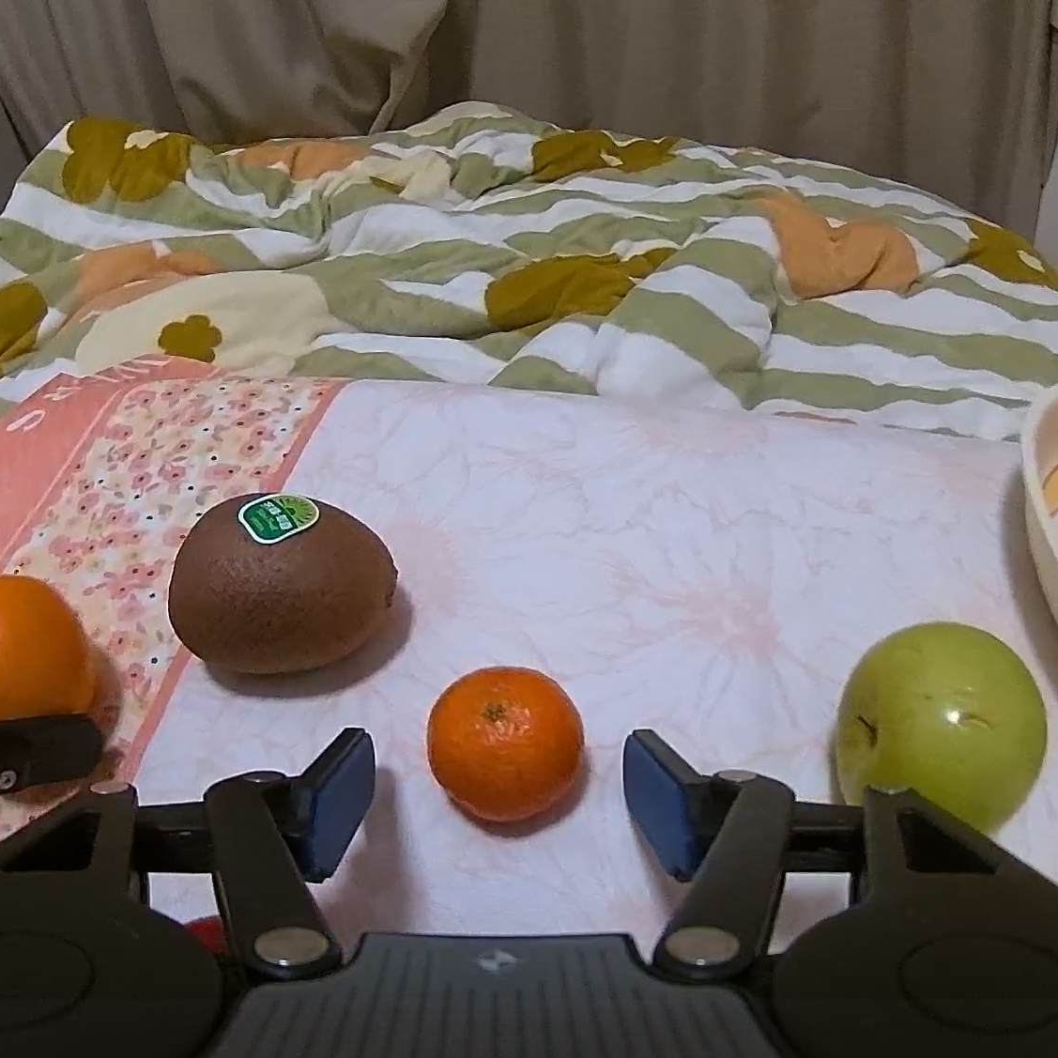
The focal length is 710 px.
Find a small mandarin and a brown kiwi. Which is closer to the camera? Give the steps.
Small mandarin: at (505, 742), depth ≈ 14.9 cm
Brown kiwi: at (281, 599), depth ≈ 17.1 cm
Compare the depths: 14.9 < 17.1
Closer to the camera: small mandarin
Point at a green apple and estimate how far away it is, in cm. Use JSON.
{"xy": [941, 731], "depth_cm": 12.2}
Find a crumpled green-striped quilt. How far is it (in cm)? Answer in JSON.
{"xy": [485, 244], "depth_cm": 70.3}
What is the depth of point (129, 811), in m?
0.081
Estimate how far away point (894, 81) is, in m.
0.884
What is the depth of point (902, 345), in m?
0.603
